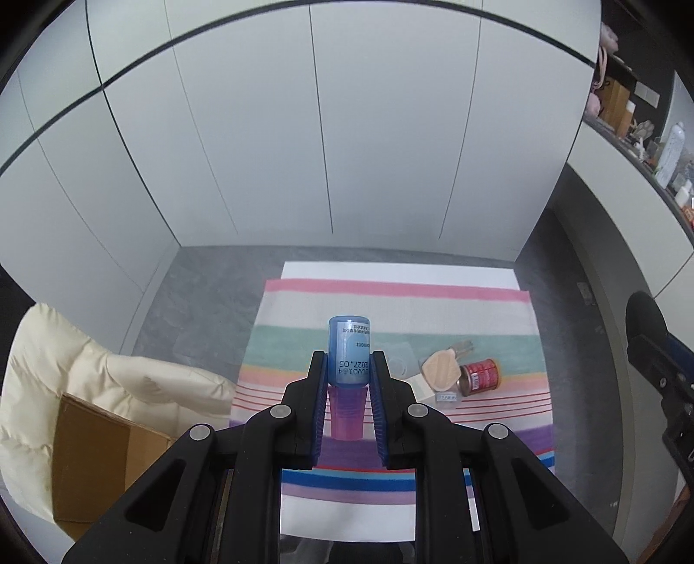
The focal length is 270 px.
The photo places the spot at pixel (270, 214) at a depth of 109.3cm.
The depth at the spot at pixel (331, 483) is 34.2cm.
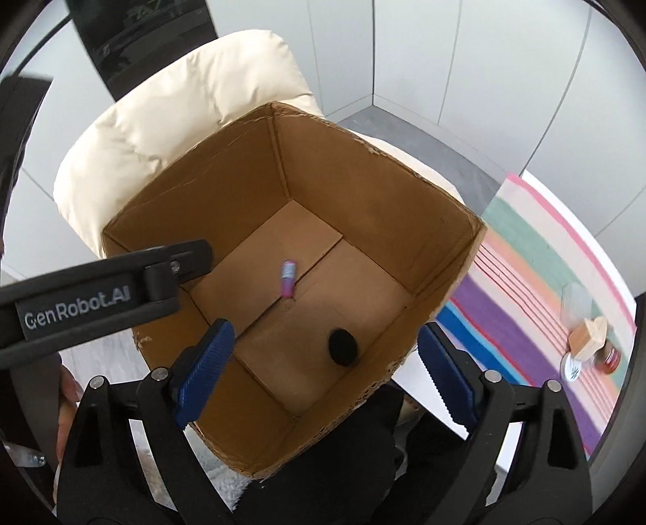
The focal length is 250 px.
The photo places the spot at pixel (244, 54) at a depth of 31.7cm.
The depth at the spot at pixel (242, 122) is 27.0cm.
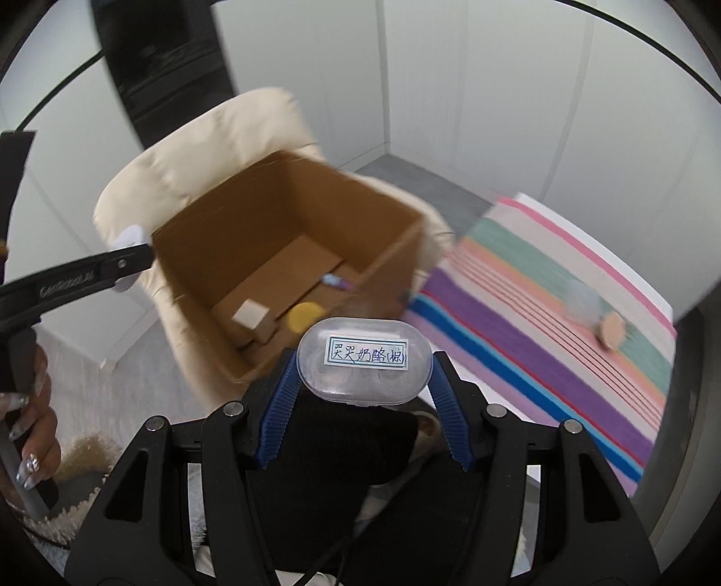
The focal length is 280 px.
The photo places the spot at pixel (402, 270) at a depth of 32.8cm.
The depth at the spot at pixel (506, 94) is 77.1cm.
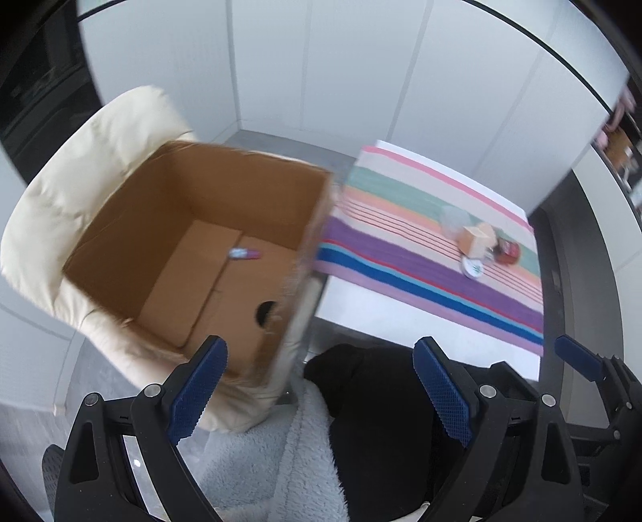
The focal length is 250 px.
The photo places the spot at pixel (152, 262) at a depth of 40.1cm.
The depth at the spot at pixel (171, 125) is 39.6cm.
